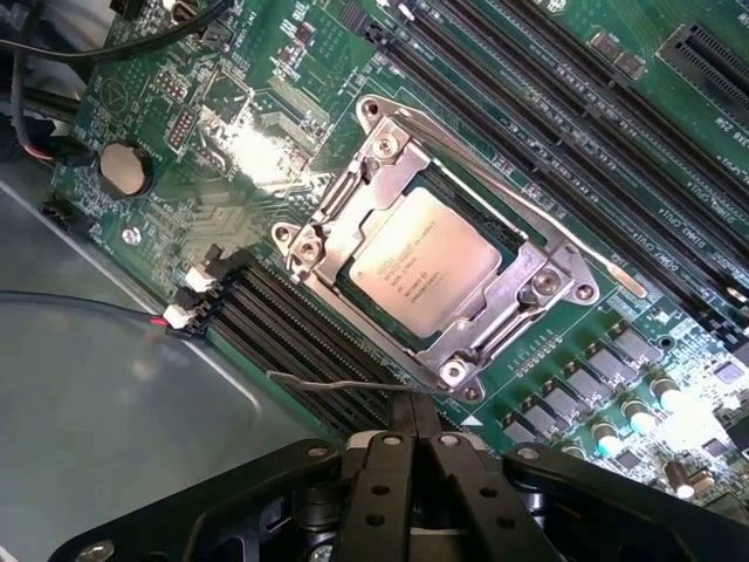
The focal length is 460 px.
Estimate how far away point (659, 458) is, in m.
0.170
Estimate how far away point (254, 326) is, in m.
0.190
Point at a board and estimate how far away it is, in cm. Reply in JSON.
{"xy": [291, 70], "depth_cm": 15.9}
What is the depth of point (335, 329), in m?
0.185
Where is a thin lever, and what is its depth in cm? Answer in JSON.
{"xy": [563, 227], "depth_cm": 15.1}
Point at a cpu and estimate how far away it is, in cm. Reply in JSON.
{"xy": [425, 267], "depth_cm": 16.1}
